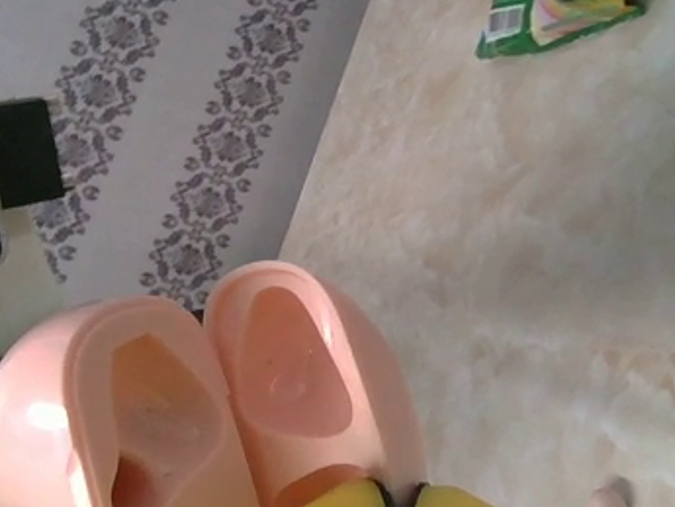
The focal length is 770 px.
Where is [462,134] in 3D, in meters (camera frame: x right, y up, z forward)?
(0.083, 0.079, 0.504)

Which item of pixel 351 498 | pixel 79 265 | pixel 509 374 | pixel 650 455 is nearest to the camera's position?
pixel 351 498

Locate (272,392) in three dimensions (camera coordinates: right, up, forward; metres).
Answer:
(-0.008, -0.017, 0.093)

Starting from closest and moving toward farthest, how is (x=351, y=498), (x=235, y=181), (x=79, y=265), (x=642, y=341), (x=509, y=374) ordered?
(x=351, y=498) → (x=642, y=341) → (x=509, y=374) → (x=79, y=265) → (x=235, y=181)

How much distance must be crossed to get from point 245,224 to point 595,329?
0.506m

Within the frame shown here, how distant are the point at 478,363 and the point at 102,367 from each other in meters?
0.341

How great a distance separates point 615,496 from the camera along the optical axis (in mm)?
287

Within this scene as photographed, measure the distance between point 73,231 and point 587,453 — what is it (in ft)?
1.814

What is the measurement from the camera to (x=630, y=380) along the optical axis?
1.004ft

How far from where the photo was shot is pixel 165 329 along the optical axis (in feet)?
0.288

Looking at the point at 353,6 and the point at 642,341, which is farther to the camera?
the point at 353,6

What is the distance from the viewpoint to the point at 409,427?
0.092 m

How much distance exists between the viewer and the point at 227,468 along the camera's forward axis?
9.0cm

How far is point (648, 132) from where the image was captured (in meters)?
0.345

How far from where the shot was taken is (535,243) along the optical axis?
15.54 inches

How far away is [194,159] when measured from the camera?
30.31 inches

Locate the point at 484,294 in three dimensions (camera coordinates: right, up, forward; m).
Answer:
(0.081, -0.023, 0.419)

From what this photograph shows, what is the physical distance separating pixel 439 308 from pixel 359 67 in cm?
34.3

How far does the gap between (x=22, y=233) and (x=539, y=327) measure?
0.261 meters

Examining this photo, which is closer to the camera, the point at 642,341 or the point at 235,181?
the point at 642,341

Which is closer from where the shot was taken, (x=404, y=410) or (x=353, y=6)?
(x=404, y=410)

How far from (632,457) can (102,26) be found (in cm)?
62.2

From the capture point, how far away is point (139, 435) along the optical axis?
8.6cm
